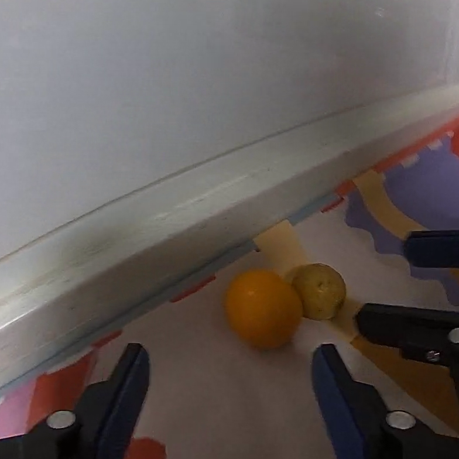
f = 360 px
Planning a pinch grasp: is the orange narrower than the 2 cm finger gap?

No.

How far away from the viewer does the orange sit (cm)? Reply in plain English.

It's 15.3 cm away.

